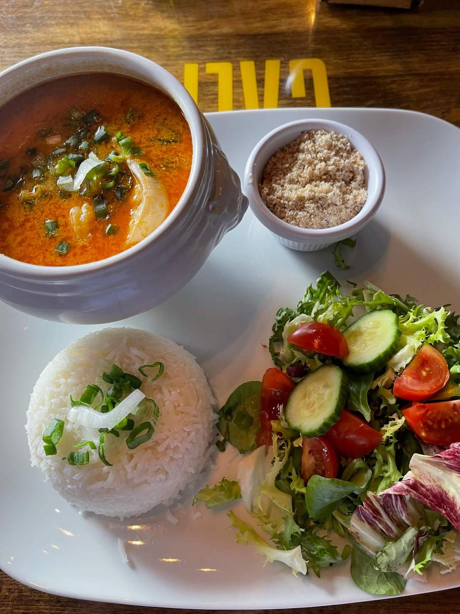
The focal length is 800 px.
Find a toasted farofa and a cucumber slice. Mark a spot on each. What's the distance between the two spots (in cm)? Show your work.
Toasted farofa: pixel (315, 181), depth: about 41.7 cm
Cucumber slice: pixel (317, 401), depth: about 37.6 cm
Offset in the image plane: about 11.0 cm
Depth offset = 41.7 - 37.6 = 4.1 cm
Total distance = sqrt(offset in the image plane^2 + depth offset^2) = sqrt(11.0^2 + 4.1^2) = 11.7 cm
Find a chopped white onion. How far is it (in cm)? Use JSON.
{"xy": [107, 417], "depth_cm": 36.2}
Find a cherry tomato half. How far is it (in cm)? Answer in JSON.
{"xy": [272, 401], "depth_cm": 39.1}
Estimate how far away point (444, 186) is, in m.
0.444
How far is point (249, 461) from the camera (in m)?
0.384
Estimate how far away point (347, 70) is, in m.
0.500
